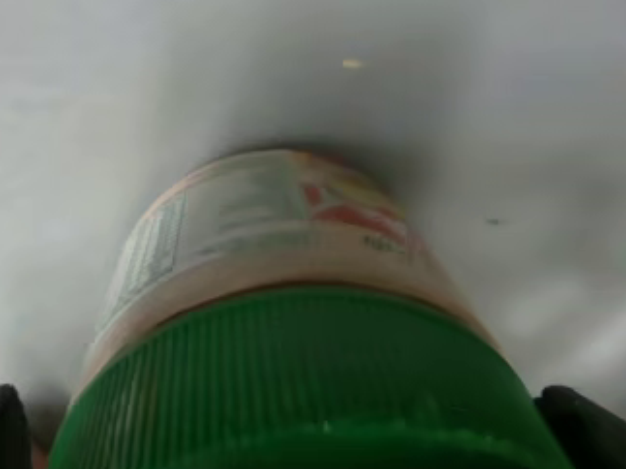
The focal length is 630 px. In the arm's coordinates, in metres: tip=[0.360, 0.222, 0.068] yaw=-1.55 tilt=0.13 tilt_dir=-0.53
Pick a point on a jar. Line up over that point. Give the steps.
Jar: pixel (241, 235)
Spot straight below the gripper: (264, 267)
Error right in the image ≈ -0.004 m
Error up in the image ≈ 0.027 m
Image right, in the arm's axes = (cos(yaw), sin(yaw)) = (cos(-1.55), sin(-1.55)) = (0.021, -1.000)
Image up, in the arm's axes = (-sin(yaw), cos(yaw)) = (1.000, 0.021)
Move = error right · image right + error up · image up = -0.004 · (0.021, -1.000) + 0.027 · (1.000, 0.021) = (0.027, 0.005) m
Target = tip + move = (0.360, 0.222) + (0.027, 0.005) = (0.387, 0.227) m
Distance to move = √(0.027² + 0.005²) = 0.027 m
Already lined up (within 0.02 m)? 0.027 ≥ 0.02, so no
